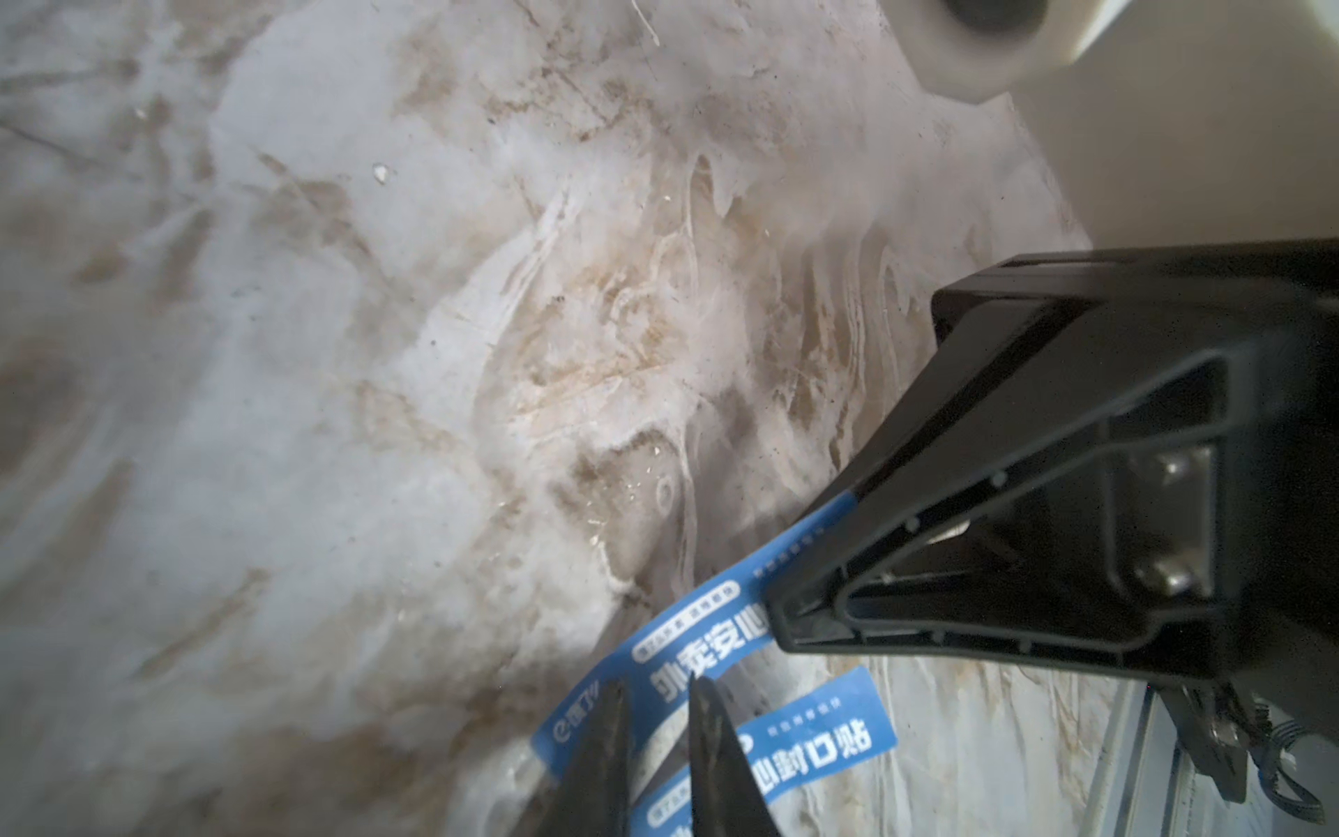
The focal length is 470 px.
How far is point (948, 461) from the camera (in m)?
0.08
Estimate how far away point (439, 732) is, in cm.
8.1
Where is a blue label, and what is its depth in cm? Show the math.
Position in the image: (708, 632)
Endpoints: (676, 603), (730, 666)
Size in pixels = √((730 - 676)² + (666 - 603)²) = 83 px
Real size ≈ 1.6 cm
Depth = focal length × real size / size in pixels = 470 × 1.6 / 83 = 9.1 cm
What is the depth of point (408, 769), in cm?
7.8
